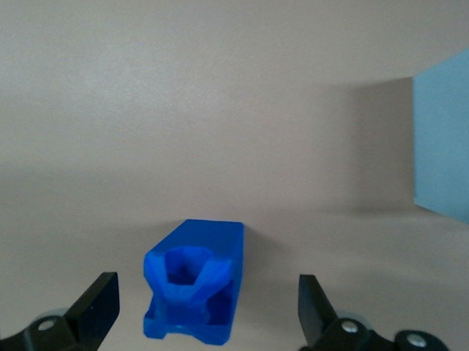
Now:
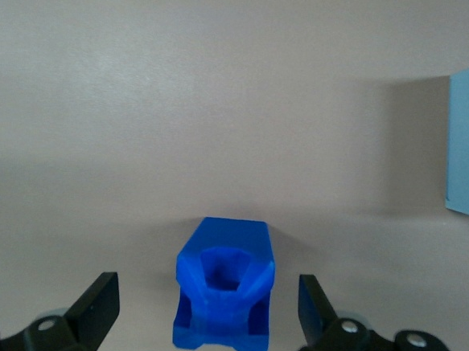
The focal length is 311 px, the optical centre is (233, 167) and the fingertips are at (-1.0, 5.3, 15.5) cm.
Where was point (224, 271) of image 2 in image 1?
[189, 268]
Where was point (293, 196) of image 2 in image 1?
[267, 197]
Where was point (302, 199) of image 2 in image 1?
[276, 200]
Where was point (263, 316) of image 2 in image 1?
[225, 309]
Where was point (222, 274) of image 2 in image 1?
[188, 271]
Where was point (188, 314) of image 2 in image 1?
[153, 307]
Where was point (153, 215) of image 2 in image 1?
[139, 219]
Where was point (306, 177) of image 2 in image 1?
[279, 178]
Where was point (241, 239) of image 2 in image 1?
[208, 239]
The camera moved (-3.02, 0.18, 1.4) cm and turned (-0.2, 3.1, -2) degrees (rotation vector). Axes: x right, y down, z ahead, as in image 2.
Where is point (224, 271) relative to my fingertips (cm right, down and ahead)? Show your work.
In image 1: (189, 268)
Lens distortion: small
Without the rotation = (189, 268) rotated by (0.2, -3.1, 2) degrees = (168, 266)
Shift in x = 168 - 224 = -56 px
Pixels from centre = 168 - 233 = -65 px
Depth = (focal length × move right - pixels from centre × move ahead) / shift = (311 × (-3.02) - (-65) × 1.4) / (-56) = (-939.22 - (-91)) / (-56) = -848.22 / (-56) = 15.1 cm
Right of the camera = (x - centre x) × depth / focal length = (224 - 233) × 15.1 / 311 = -0.4 cm
Down from the camera = (y - centre y) × depth / focal length = (271 - 167) × 15.1 / 311 = 5.0 cm
From the fingertips = (right, down, depth) - fingertips = (-0.4, 5.0, 15.1) - (-1.0, 5.3, 15.5) = (0.6, -0.3, -0.4) cm
Would the fingertips close on that exact spot? yes
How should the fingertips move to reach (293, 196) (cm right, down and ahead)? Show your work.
In image 1: (267, 197)
Lens distortion: small
Without the rotation = (267, 197) rotated by (0.2, -3.1, 2) degrees = (249, 197)
Shift in x = 249 - 293 = -44 px
Pixels from centre = 249 - 233 = 16 px
Depth = (focal length × move right - pixels from centre × move ahead) / shift = (311 × (-3.02) - 16 × 1.4) / (-44) = (-939.22 - 22.4) / (-44) = -961.62 / (-44) = 21.9 cm
Right of the camera = (x - centre x) × depth / focal length = (293 - 233) × 21.9 / 311 = 4.2 cm
Down from the camera = (y - centre y) × depth / focal length = (196 - 167) × 21.9 / 311 = 2.0 cm
From the fingertips = (right, down, depth) - fingertips = (4.2, 2.0, 21.9) - (-1.0, 5.3, 15.5) = (5.2, -3.3, 6.4) cm
Would the fingertips close on that exact spot? no
